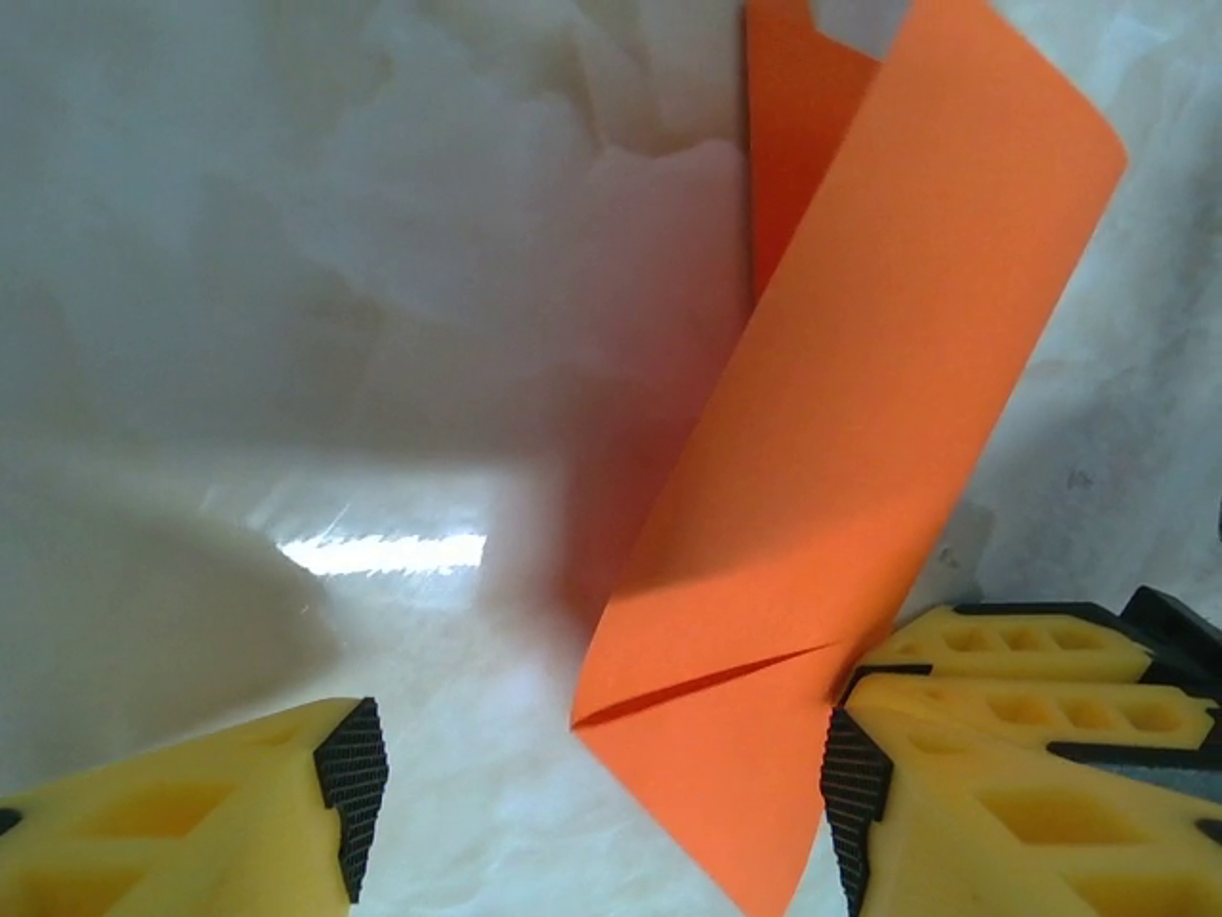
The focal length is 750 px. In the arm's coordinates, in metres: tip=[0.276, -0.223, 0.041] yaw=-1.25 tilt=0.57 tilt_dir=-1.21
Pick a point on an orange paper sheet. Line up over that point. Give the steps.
Orange paper sheet: at (745, 640)
Going straight down, the gripper lands at: (506, 624)
Gap right in the picture ≈ 0.045 m
Gap up in the picture ≈ -0.017 m
Picture right, in the arm's axes = (cos(yaw), sin(yaw)) = (cos(-1.25), sin(-1.25)) = (0.315, -0.949)
Picture up, in the arm's axes = (-sin(yaw), cos(yaw)) = (0.949, 0.315)
Move = gap right × picture right + gap up × picture up = 0.045 × (0.315, -0.949) + (-0.017) × (0.949, 0.315) = (-0.002, -0.048) m
New position = tip + move = (0.276, -0.223) + (-0.002, -0.048) = (0.274, -0.271) m
Distance to move = √((-0.002)² + (-0.048)²) = 0.048 m
Already lined up (within 0.02 m)? 0.048 ≥ 0.02, so no
